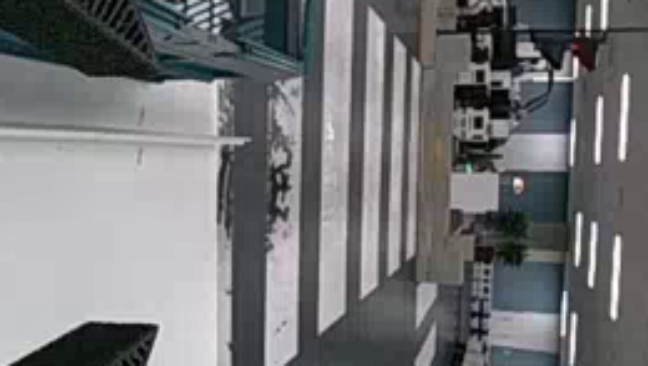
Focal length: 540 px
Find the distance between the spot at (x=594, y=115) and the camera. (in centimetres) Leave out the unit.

1056.5

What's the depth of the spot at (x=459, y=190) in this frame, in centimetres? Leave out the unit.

859.7

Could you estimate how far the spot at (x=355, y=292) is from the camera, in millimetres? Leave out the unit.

3974

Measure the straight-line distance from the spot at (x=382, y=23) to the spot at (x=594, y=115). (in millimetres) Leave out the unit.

7788

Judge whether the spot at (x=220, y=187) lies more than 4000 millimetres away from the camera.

no

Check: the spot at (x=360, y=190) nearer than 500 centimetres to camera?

yes

